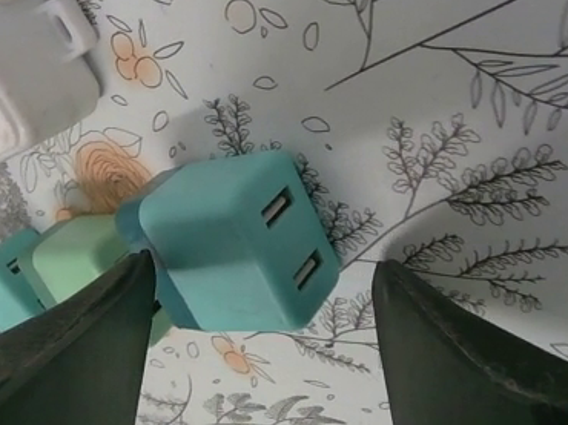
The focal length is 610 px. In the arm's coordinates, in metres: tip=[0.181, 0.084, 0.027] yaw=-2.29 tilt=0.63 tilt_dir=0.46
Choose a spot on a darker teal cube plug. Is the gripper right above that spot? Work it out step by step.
Darker teal cube plug: pixel (229, 238)
Spot straight below the gripper: (263, 269)
Gap right in the image ~ -0.002 m
Gap up in the image ~ 0.016 m
Image right, in the arm's axes = (cos(yaw), sin(yaw)) = (cos(-2.29), sin(-2.29)) = (-0.659, -0.752)
Image up, in the arm's axes = (-sin(yaw), cos(yaw)) = (0.752, -0.659)
Move = gap right * image right + gap up * image up = -0.002 * (-0.659, -0.752) + 0.016 * (0.752, -0.659) = (0.013, -0.009) m
Target = tip + move = (0.181, 0.084) + (0.013, -0.009) = (0.194, 0.075) m
Length of the move = sqrt(0.013**2 + (-0.009)**2) = 0.016 m
Lined up (within 0.02 m)? 0.016 < 0.02, so yes
